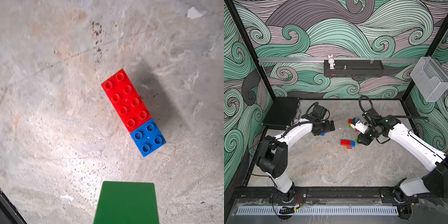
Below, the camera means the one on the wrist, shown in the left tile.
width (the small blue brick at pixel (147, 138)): 1.2 in
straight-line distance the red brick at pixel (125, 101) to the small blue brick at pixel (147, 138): 1.9 in
